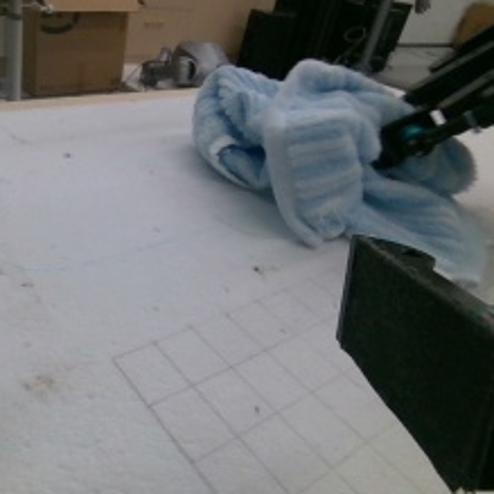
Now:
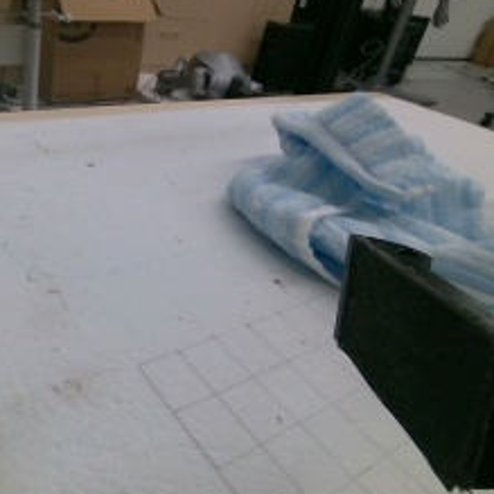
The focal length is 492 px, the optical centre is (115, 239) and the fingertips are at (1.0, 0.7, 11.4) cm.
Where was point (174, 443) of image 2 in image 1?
[149, 437]
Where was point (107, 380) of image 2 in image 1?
[80, 374]
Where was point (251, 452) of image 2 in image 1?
[228, 444]
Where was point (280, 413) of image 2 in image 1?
[258, 404]
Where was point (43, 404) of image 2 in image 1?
[13, 402]
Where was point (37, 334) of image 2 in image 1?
[9, 329]
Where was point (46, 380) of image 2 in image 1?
[16, 376]
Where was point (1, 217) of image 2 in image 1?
out of view
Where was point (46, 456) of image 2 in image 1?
[15, 456]
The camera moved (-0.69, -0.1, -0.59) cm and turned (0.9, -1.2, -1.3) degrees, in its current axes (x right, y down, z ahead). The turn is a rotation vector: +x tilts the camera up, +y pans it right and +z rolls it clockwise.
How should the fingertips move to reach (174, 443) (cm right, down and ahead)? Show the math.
In image 1: (149, 437)
Lens distortion: small
Without the rotation = (149, 437) rotated by (-0.9, 1.2, 1.3) degrees = (155, 447)
Shift in x = 155 - 174 = -19 px
Pixels from centre = 155 - 115 = 40 px
Depth = (focal length * move right - pixels from centre * move ahead) / shift = (492 * (-0.69) - 40 * (-0.59)) / (-19) = (-339.48 - (-23.6)) / (-19) = -315.88 / (-19) = 16.6 cm
Right of the camera = (x - centre x) * depth / focal length = (174 - 115) * 16.6 / 492 = 2.0 cm
Down from the camera = (y - centre y) * depth / focal length = (443 - 239) * 16.6 / 492 = 6.9 cm
Offset = (right, down, depth) - fingertips = (2.0, 6.9, 16.6) - (1.0, 0.7, 11.4) = (1.0, 6.2, 5.2) cm
Between the fingers? no
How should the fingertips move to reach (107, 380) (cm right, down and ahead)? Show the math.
In image 1: (80, 374)
Lens distortion: small
Without the rotation = (80, 374) rotated by (-0.9, 1.2, 1.3) degrees = (87, 381)
Shift in x = 87 - 107 = -20 px
Pixels from centre = 87 - 115 = -28 px
Depth = (focal length * move right - pixels from centre * move ahead) / shift = (492 * (-0.69) - (-28) * (-0.59)) / (-20) = (-339.48 - 16.52) / (-20) = -356 / (-20) = 17.8 cm
Right of the camera = (x - centre x) * depth / focal length = (107 - 115) * 17.8 / 492 = -0.3 cm
Down from the camera = (y - centre y) * depth / focal length = (380 - 239) * 17.8 / 492 = 5.1 cm
Offset = (right, down, depth) - fingertips = (-0.3, 5.1, 17.8) - (1.0, 0.7, 11.4) = (-1.3, 4.4, 6.4) cm
Between the fingers? no
